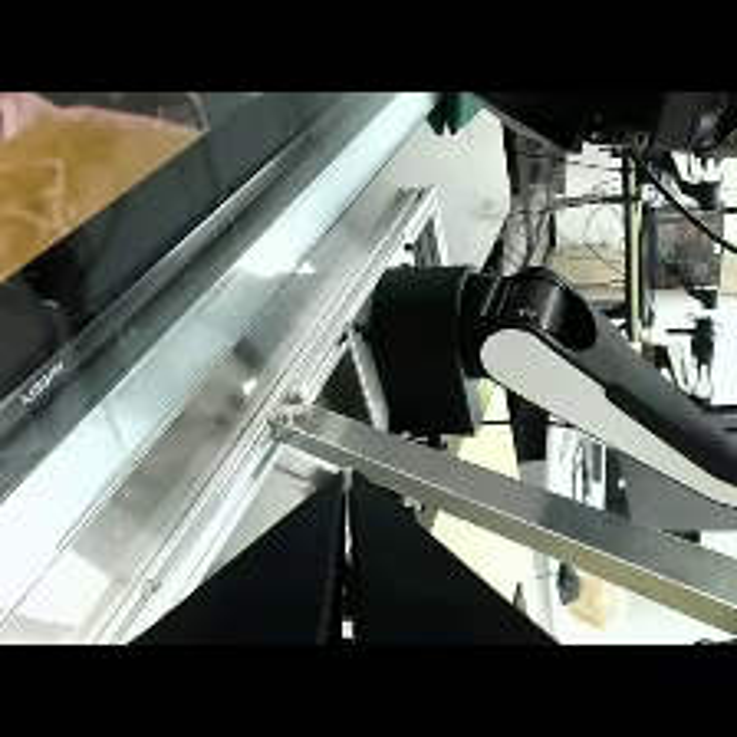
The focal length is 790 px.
The distance between the lens and the spot at [199, 396] is 460 mm.
The estimated depth of the spot at [21, 449] from the camera is 344 mm.
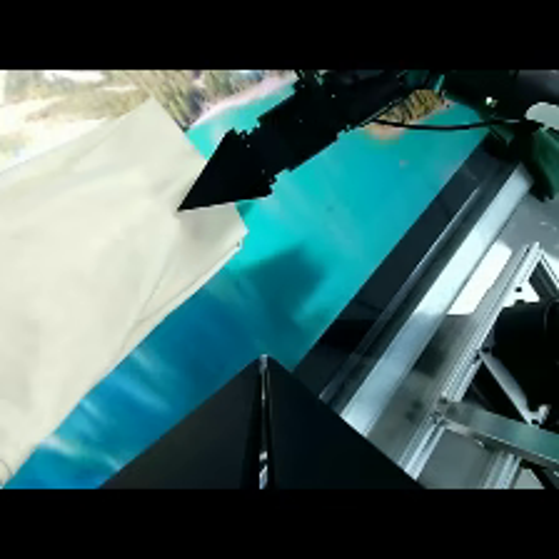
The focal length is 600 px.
The distance between the lens and the spot at [63, 460] is 504 mm.
The estimated depth of the spot at [190, 155] from the camera is 635 mm.
